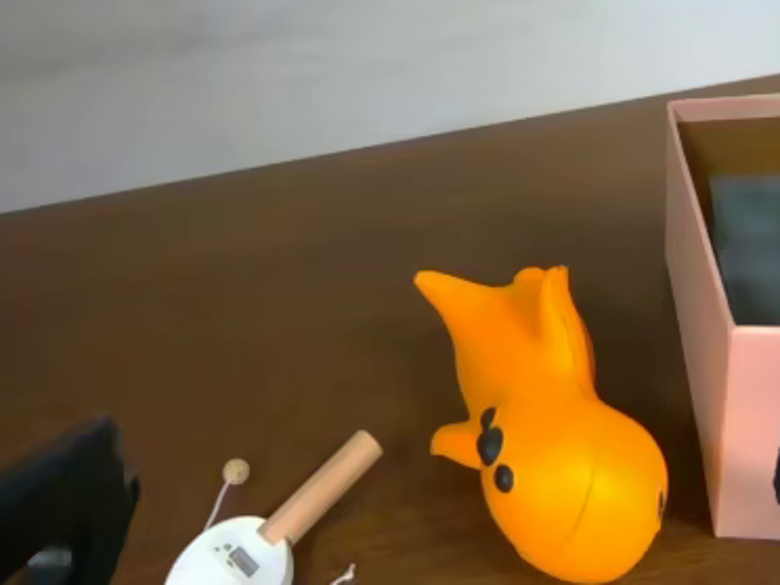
Q: Guess how far the orange toy near (565,456) is from the lens. Report lengths in centimeters.
A: 22.4 cm
Q: Sideways, where's the orange toy near (565,456) compared to the fingertips in centimeters?
A: right 3.5 cm
